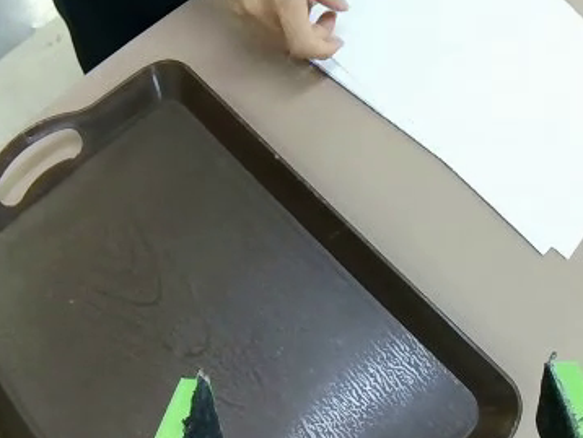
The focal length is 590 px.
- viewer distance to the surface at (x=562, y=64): 48.3 cm
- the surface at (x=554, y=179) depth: 43.9 cm
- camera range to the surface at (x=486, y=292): 40.7 cm
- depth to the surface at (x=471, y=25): 50.1 cm
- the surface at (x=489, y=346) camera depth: 39.2 cm
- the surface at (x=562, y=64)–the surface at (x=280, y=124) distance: 26.3 cm
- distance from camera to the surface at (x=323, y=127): 46.2 cm
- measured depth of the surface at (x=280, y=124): 46.4 cm
